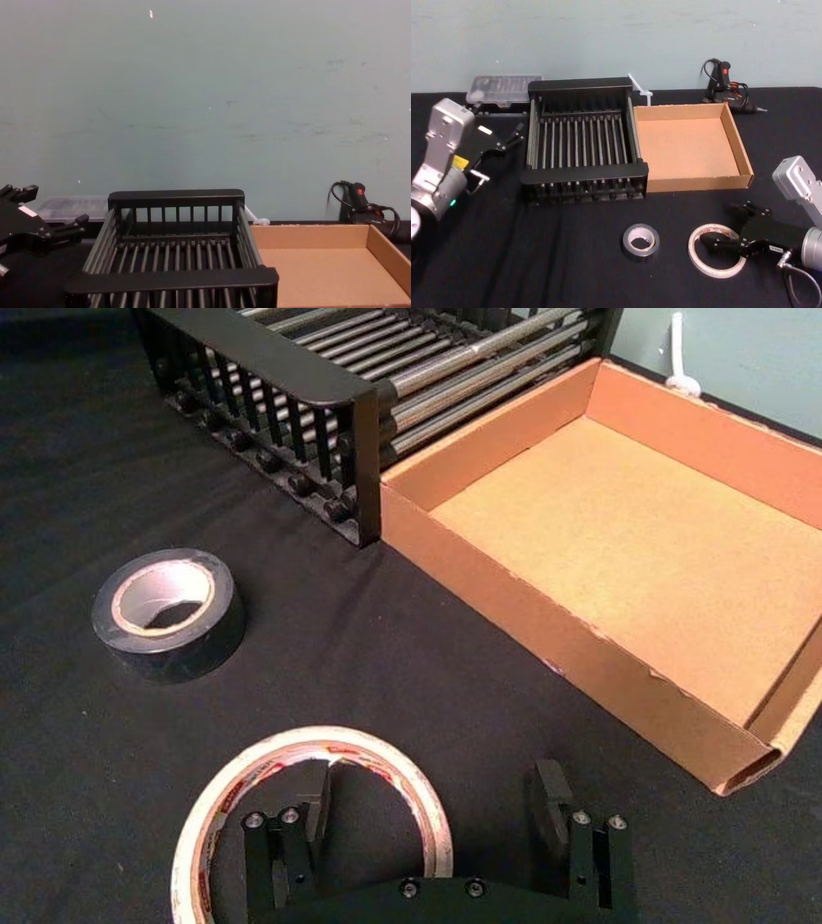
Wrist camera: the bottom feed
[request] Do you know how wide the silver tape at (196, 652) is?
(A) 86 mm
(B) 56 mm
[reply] B
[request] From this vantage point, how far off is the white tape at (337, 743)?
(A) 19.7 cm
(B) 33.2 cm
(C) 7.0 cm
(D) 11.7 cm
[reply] A
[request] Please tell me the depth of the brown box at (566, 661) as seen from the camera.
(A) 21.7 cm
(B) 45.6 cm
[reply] A
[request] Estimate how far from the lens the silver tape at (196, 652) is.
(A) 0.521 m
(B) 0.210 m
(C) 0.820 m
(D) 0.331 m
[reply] B
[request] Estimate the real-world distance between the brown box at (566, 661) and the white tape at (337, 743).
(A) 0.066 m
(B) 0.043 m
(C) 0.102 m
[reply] C
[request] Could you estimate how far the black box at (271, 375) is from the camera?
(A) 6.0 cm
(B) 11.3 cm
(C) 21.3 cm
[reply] C
